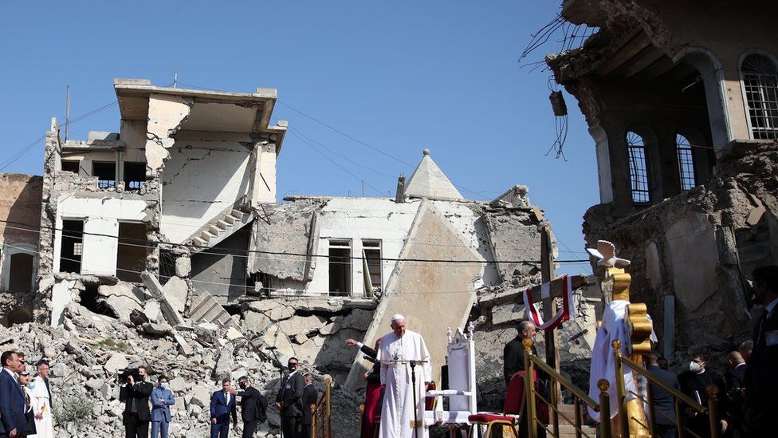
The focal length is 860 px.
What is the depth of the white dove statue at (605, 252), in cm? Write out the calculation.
Opposite edges: (597, 240), (624, 267)
Real span: about 34.4 cm
Span in the image = sqrt((624 - 597)^2 + (267 - 240)^2) = 38 px
Distance from the camera = focal length * real span / span in the image = 860 * 34.4 / 38 = 778.5 cm
